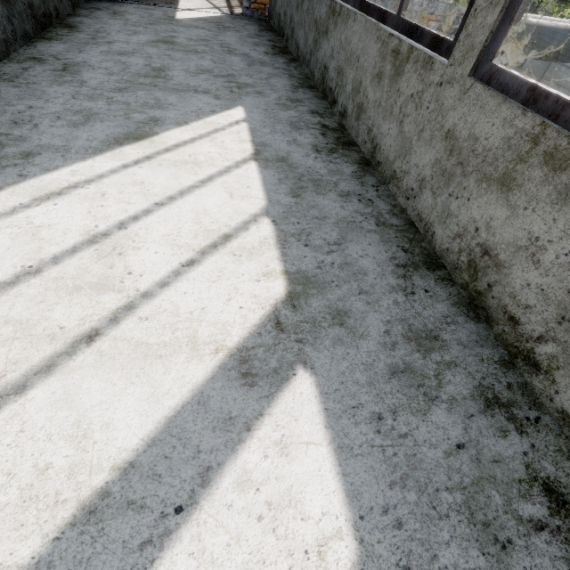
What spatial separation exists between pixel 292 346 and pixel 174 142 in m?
2.01

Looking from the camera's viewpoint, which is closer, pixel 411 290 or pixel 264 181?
pixel 411 290

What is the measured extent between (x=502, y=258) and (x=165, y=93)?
11.0 feet

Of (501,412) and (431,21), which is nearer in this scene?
(501,412)

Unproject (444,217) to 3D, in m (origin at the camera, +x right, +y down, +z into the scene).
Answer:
(0.96, -0.40, 1.71)

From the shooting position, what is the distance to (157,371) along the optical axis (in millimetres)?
1143

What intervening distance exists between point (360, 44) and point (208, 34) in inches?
140

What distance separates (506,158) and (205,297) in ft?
5.12

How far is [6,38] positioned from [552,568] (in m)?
5.70

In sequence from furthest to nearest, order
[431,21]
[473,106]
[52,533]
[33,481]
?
[431,21]
[473,106]
[33,481]
[52,533]

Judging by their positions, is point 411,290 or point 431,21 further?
point 431,21

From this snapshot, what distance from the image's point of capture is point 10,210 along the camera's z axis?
1622 mm

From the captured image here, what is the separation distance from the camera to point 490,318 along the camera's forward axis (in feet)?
4.80

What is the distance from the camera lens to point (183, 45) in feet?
13.5

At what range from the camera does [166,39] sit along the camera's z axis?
422cm

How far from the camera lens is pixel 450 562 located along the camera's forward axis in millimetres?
876

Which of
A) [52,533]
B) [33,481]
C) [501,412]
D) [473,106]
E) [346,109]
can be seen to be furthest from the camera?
[346,109]

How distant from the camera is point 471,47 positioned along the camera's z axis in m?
1.45

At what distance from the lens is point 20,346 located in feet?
3.76

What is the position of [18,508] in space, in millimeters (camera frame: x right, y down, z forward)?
(-790, 664, 844)

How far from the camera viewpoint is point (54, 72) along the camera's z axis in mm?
2965

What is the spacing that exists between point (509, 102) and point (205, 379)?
71.0 inches

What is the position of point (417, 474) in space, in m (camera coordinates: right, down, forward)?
(0.47, 0.68, 1.02)
